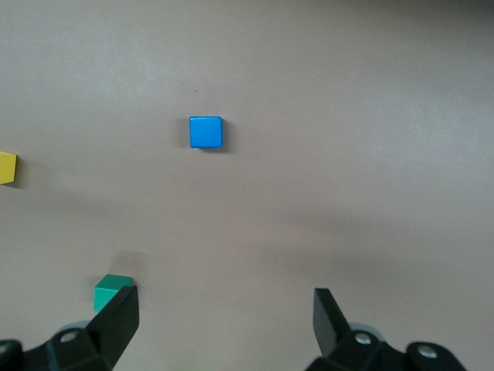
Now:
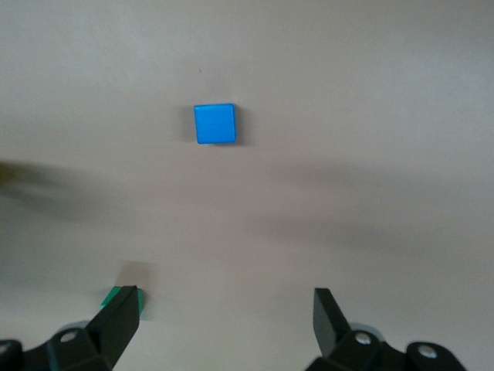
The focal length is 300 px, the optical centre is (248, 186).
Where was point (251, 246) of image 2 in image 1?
[231, 242]
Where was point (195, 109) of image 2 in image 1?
[190, 119]
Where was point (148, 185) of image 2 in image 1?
[146, 182]
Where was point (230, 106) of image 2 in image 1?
[218, 118]
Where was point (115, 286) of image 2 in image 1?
[107, 274]
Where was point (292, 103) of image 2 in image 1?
[269, 120]
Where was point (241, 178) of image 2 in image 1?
[226, 180]
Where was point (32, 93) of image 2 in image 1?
[57, 100]
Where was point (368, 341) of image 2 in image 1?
on the gripper
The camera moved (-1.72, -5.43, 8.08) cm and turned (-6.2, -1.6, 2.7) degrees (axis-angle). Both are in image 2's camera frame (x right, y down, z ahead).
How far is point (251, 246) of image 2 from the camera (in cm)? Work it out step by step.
Match in image 1: (231, 242)
Lens distortion: small
Corrected for the turn = (231, 242) rotated by (6.2, 1.6, -2.7) degrees = (241, 209)
Parallax in y = 209 - 246 = -37 px
Pixels from centre = 209 - 186 = 23 px
Depth = (focal length * move down - pixels from centre * move ahead) / parallax = (300 * (-5.43) - 23 * 8.08) / (-37) = (-1629 - 185.84) / (-37) = -1814.84 / (-37) = 49.0 cm
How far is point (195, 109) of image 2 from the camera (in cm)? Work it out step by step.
Match in image 1: (190, 119)
Lens distortion: small
Corrected for the turn = (190, 119) rotated by (6.2, 1.6, -2.7) degrees = (193, 87)
Parallax in y = 87 - 109 = -22 px
Pixels from centre = 87 - 186 = -99 px
Depth = (focal length * move down - pixels from centre * move ahead) / parallax = (300 * (-5.43) - (-99) * 8.08) / (-22) = (-1629 - (-799.92)) / (-22) = -829.08 / (-22) = 37.7 cm
